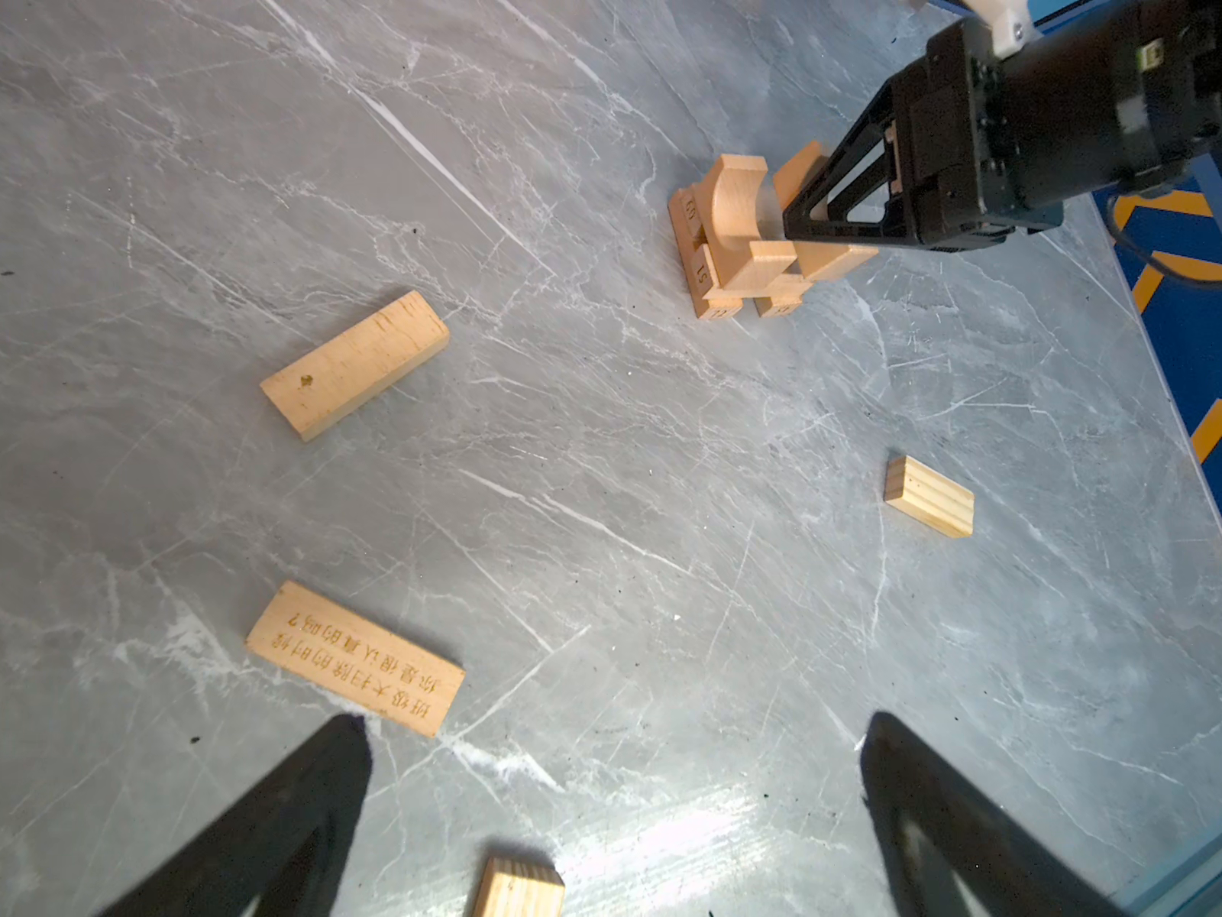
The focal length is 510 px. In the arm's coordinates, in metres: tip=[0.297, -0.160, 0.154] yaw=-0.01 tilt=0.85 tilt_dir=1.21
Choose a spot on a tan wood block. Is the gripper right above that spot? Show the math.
Tan wood block: at (310, 635)
Where the gripper would land: (490, 680)
Offset right in the image ≈ -0.068 m
Offset up in the image ≈ 0.018 m
Image right, in the arm's axes = (cos(yaw), sin(yaw)) = (cos(-0.01), sin(-0.01)) = (1.000, -0.010)
Image up, in the arm's axes = (-sin(yaw), cos(yaw)) = (0.010, 1.000)
Move = offset right × image right + offset up × image up = -0.068 × (1.000, -0.010) + 0.018 × (0.010, 1.000) = (-0.068, 0.019) m
Goal = tip + move = (0.297, -0.160) + (-0.068, 0.019) = (0.229, -0.141) m
Length of the move = √((-0.068)² + 0.019²) = 0.071 m
Lined up (within 0.02 m)? 0.071 ≥ 0.02, so no
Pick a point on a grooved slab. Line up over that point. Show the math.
Grooved slab: at (921, 491)
Where the gripper would land: (490, 680)
Offset right in the image ≈ 0.257 m
Offset up in the image ≈ 0.095 m
Image right, in the arm's axes = (cos(yaw), sin(yaw)) = (cos(-0.01), sin(-0.01)) = (1.000, -0.010)
Image up, in the arm's axes = (-sin(yaw), cos(yaw)) = (0.010, 1.000)
Move = offset right × image right + offset up × image up = 0.257 × (1.000, -0.010) + 0.095 × (0.010, 1.000) = (0.258, 0.092) m
Goal = tip + move = (0.297, -0.160) + (0.258, 0.092) = (0.555, -0.068) m
Length of the move = √(0.258² + 0.092²) = 0.274 m
Already lined up (within 0.02 m)? 0.274 ≥ 0.02, so no
